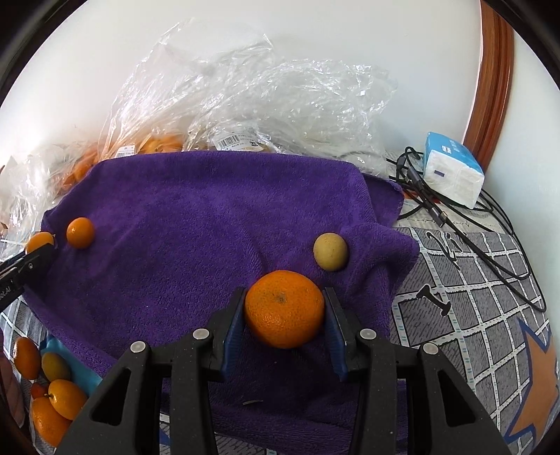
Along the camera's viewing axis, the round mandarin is 9 centimetres out.
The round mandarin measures 4 centimetres across.
